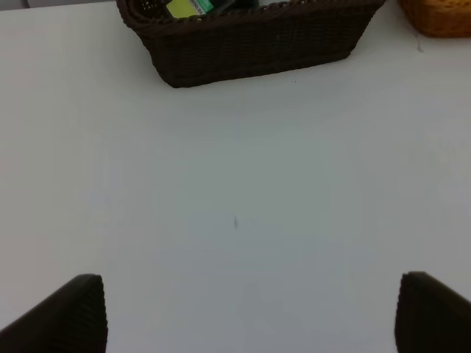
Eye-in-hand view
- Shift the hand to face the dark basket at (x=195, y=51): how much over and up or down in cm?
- 4.8cm to the left / 1.5cm up
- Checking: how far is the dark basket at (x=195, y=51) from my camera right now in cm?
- ~47.7cm
